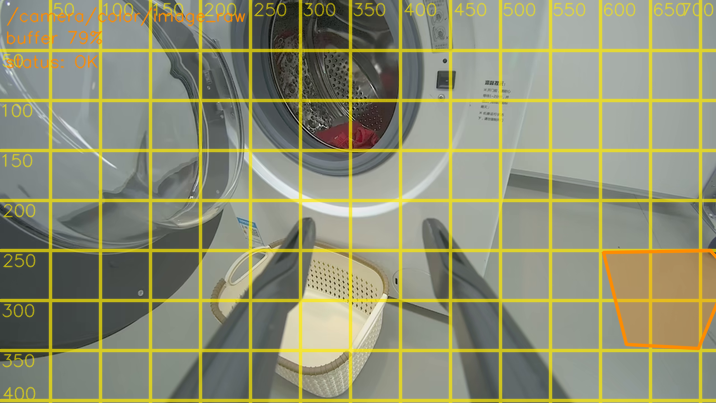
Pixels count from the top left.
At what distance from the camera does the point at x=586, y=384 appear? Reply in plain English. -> The point at x=586, y=384 is at a depth of 430 millimetres.
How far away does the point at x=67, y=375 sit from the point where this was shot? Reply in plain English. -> The estimated depth of the point at x=67, y=375 from the camera is 490 millimetres.
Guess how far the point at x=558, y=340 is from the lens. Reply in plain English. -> From the viewpoint of this photo, the point at x=558, y=340 is 495 millimetres away.
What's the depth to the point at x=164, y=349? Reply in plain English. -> The distance from the camera to the point at x=164, y=349 is 531 millimetres.
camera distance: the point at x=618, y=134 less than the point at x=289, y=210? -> no
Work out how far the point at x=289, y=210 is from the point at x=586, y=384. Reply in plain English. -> Measured point to point, the point at x=289, y=210 and the point at x=586, y=384 are 601 millimetres apart.
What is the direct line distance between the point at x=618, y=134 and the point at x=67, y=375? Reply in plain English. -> The Euclidean distance from the point at x=618, y=134 to the point at x=67, y=375 measures 1378 millimetres.
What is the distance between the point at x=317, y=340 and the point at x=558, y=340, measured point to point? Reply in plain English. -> The straight-line distance between the point at x=317, y=340 and the point at x=558, y=340 is 453 millimetres.
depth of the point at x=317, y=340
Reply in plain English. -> The camera sees the point at x=317, y=340 at a depth of 525 millimetres.
